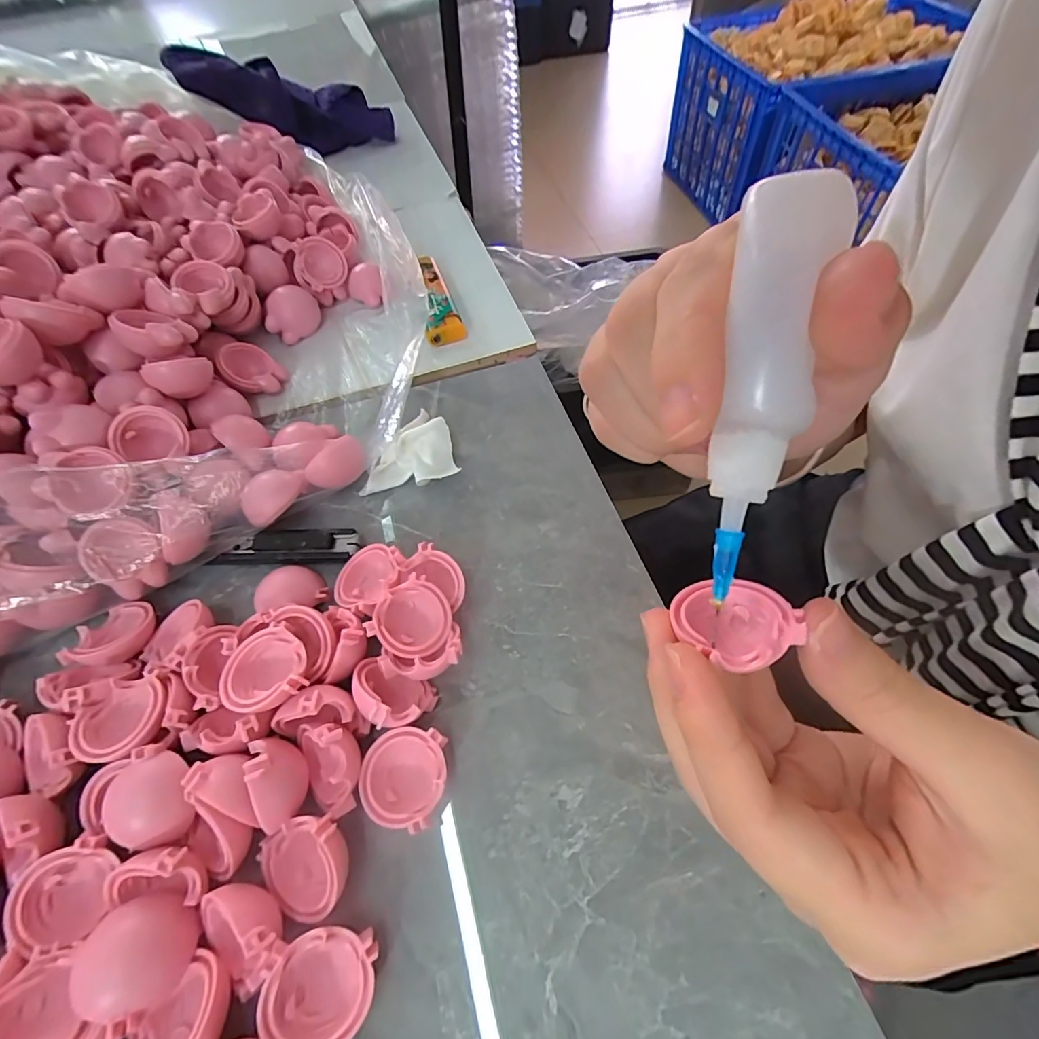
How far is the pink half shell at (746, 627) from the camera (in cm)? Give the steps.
Edges: (672, 627), (807, 627)
True size ≈ 3.6 cm
Size in the image = 807 − 672 = 135 px
Focal length ≈ 480 px
Distance from the camera = focal length × true size ÷ size in the image = 480 × 3.6 ÷ 135 = 12.8 cm
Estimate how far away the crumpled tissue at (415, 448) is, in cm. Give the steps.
Edges: (359, 494), (458, 467)
True size ≈ 5.0 cm
Size in the image = √((458 − 359)² + (494 − 467)²) = 103 px
Distance from the camera = focal length × true size ÷ size in the image = 480 × 5.0 ÷ 103 = 23.3 cm
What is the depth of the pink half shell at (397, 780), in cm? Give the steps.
Edges: (411, 726), (411, 833)
True size ≈ 3.7 cm
Size in the image = 833 − 726 = 107 px
Distance from the camera = focal length × true size ÷ size in the image = 480 × 3.7 ÷ 107 = 16.6 cm
